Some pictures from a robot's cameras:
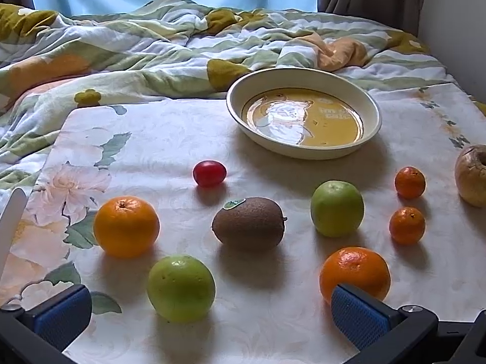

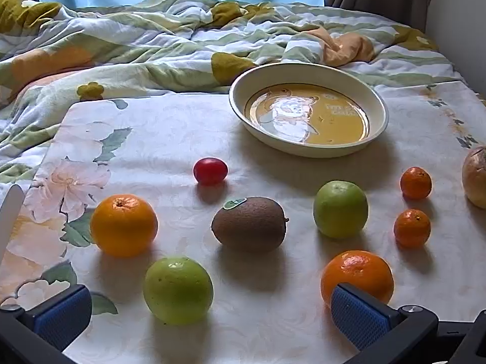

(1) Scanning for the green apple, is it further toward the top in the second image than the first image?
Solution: No.
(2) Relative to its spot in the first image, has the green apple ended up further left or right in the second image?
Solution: Left.
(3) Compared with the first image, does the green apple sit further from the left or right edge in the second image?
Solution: Right.
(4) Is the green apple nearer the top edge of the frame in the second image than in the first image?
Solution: No.
